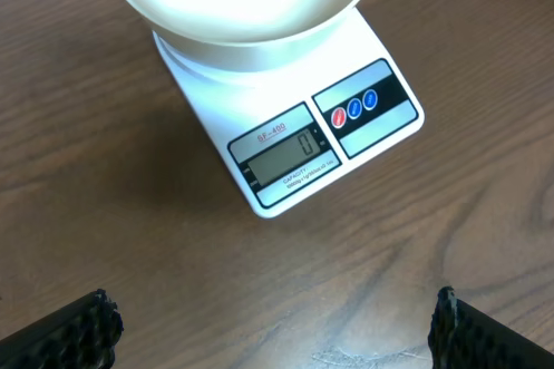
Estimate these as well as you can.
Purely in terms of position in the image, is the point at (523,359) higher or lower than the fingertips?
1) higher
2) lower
2) lower
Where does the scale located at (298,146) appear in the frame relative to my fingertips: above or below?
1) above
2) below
1) above
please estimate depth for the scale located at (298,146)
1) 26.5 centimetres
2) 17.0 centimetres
1) 26.5 centimetres
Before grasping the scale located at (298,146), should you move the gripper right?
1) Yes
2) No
1) Yes
